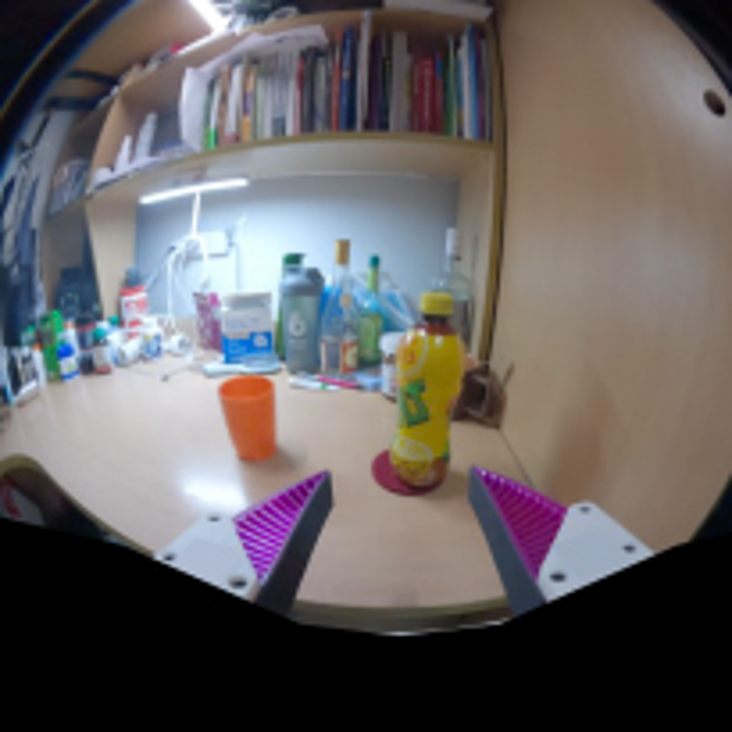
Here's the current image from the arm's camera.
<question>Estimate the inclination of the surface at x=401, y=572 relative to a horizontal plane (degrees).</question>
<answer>0 degrees</answer>
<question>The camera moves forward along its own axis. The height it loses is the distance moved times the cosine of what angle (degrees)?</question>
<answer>70 degrees</answer>
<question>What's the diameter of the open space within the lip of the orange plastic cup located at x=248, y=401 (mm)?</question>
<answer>66 mm</answer>
